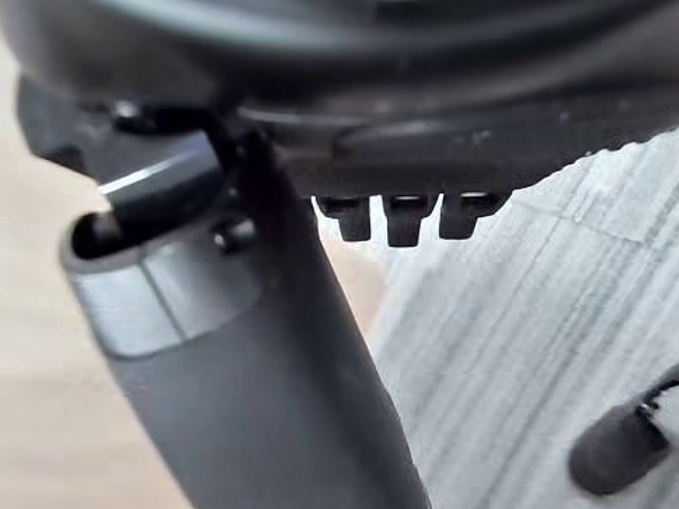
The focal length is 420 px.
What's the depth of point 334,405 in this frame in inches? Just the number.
2.5

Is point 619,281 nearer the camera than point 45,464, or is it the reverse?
point 45,464

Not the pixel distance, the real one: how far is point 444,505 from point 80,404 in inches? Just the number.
19.3

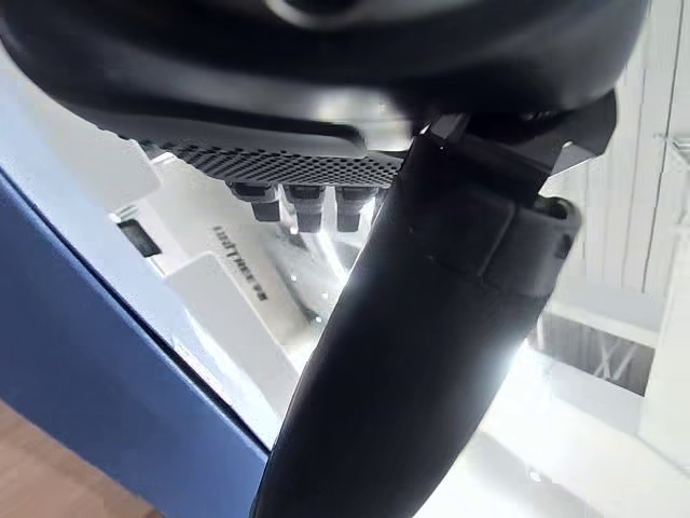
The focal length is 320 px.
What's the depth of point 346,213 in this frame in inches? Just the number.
5.3

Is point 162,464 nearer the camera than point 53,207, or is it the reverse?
point 53,207

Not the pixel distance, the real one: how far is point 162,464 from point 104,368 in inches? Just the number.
2.1

